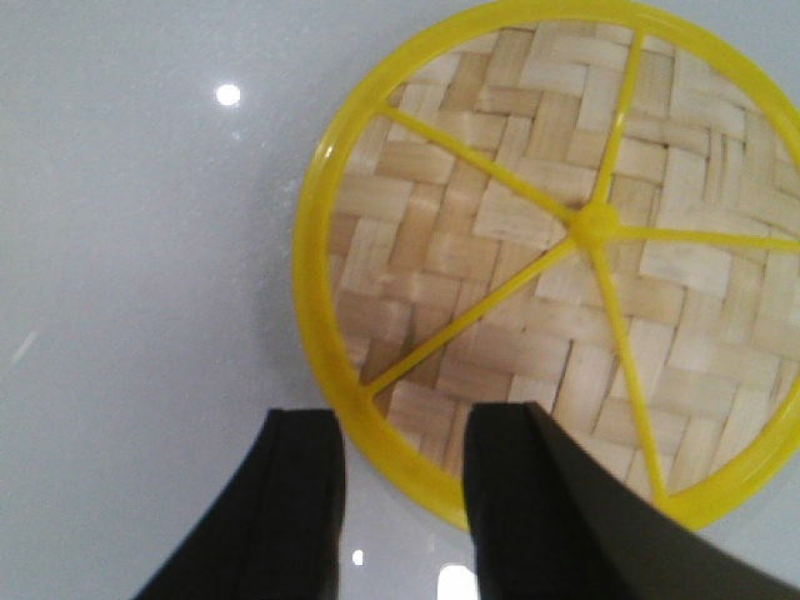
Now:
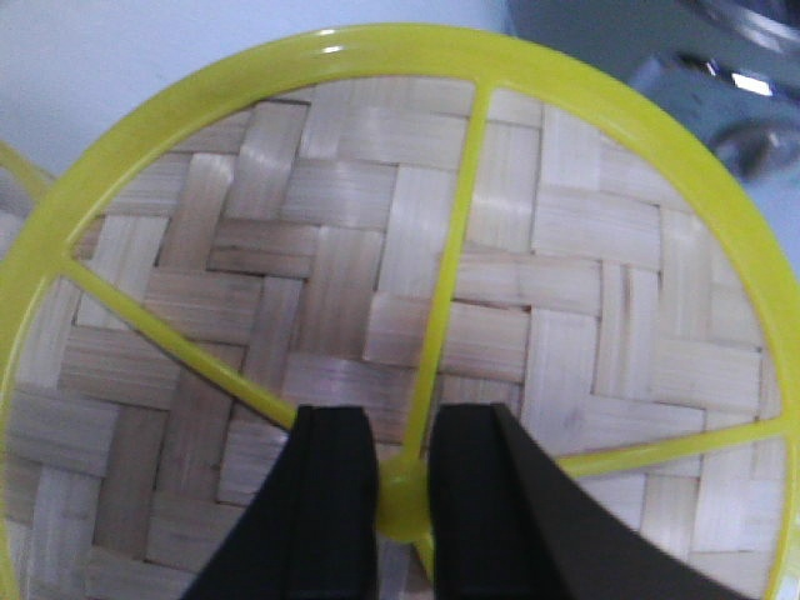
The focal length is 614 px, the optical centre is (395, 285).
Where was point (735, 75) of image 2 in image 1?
out of view
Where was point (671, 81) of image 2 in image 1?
out of view
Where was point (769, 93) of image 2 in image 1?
out of view
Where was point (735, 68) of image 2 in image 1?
out of view
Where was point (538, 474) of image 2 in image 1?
on the gripper
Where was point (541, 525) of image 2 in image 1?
on the gripper
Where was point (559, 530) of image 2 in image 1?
on the gripper
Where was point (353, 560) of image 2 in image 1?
on the gripper
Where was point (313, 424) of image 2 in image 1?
on the gripper
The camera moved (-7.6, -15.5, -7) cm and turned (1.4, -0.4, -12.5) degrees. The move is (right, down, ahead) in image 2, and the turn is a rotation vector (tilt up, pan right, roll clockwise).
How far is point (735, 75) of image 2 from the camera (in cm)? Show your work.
In image 1: out of view, so can't triangulate
Depth by eye ≈ 26.4 cm
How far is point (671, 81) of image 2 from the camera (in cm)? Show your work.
In image 1: out of view, so can't triangulate
Depth by eye ≈ 28.0 cm
